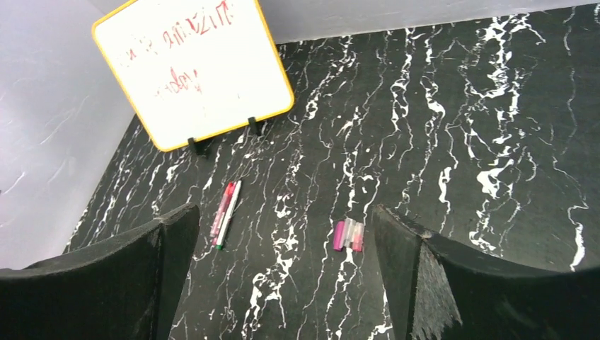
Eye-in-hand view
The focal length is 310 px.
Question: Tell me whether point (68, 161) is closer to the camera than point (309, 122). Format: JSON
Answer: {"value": false}

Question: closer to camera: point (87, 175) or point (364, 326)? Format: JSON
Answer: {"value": "point (364, 326)"}

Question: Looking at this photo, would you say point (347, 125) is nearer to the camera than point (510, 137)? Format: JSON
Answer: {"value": false}

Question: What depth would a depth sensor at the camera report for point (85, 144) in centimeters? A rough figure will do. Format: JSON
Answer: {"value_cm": 79}

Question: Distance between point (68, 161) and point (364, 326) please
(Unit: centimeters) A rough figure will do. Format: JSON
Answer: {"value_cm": 79}

